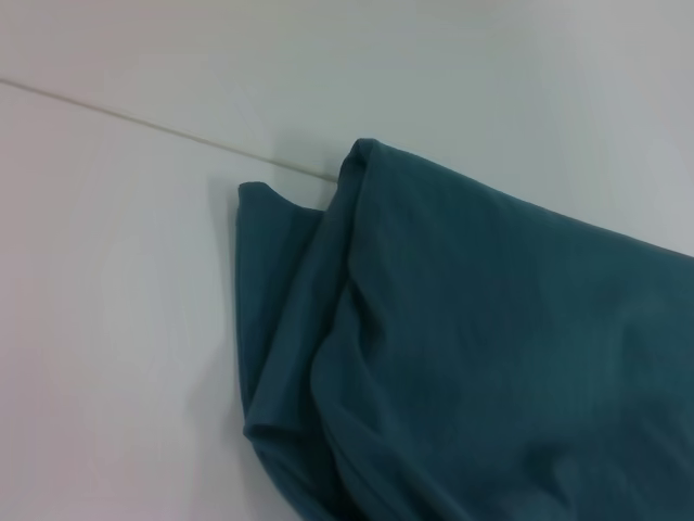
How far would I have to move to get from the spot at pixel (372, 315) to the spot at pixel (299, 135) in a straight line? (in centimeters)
12.0 centimeters

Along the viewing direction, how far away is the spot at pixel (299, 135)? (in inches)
Looks like 13.4 inches.

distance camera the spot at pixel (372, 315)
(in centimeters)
About 26.7 centimeters.

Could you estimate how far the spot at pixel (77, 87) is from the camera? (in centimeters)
About 28.9 centimeters from the camera.

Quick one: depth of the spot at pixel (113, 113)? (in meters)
Roughly 0.291 meters from the viewpoint.

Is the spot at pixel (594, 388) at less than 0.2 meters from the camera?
no

